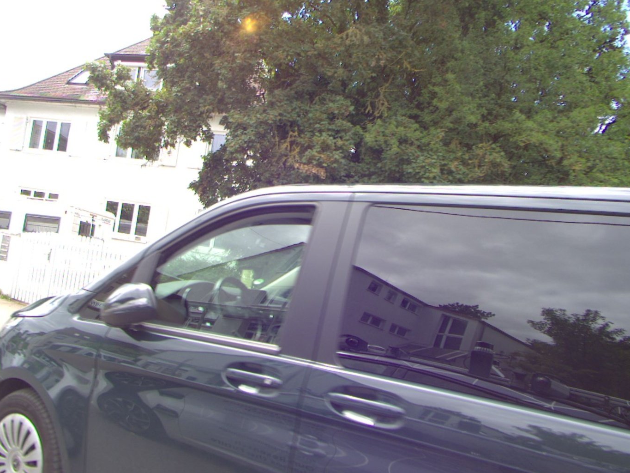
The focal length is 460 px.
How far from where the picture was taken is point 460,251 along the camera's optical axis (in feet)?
4.51

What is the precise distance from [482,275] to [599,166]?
5459mm

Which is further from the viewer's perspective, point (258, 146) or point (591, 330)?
point (258, 146)

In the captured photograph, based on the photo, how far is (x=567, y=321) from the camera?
1412mm

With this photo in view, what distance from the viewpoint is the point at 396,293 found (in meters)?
1.46

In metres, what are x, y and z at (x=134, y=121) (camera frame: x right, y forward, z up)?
(-2.89, 7.14, 1.75)

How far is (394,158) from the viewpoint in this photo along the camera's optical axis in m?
6.23

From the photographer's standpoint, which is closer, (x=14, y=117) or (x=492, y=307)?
(x=492, y=307)

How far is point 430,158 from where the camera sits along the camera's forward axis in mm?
5939

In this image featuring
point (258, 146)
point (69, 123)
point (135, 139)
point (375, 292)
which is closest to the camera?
point (375, 292)

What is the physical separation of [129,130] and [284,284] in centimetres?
505

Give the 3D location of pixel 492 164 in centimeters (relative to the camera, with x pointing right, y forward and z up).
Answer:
(233, 626, 91)

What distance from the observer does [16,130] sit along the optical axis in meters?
18.8

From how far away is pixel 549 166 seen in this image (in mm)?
6691

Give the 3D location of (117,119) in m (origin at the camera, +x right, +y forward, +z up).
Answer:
(-3.10, 7.03, 1.76)

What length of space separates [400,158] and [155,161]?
4.33m

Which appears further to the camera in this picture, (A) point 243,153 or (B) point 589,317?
(A) point 243,153

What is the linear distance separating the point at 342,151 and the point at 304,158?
0.56 metres

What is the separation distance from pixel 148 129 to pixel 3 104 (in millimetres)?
17172

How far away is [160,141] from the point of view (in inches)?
315

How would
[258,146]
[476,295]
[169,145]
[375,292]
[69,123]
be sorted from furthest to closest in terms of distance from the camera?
[69,123]
[169,145]
[258,146]
[375,292]
[476,295]

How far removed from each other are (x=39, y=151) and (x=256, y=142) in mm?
16818

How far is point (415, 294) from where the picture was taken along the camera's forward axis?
1484mm
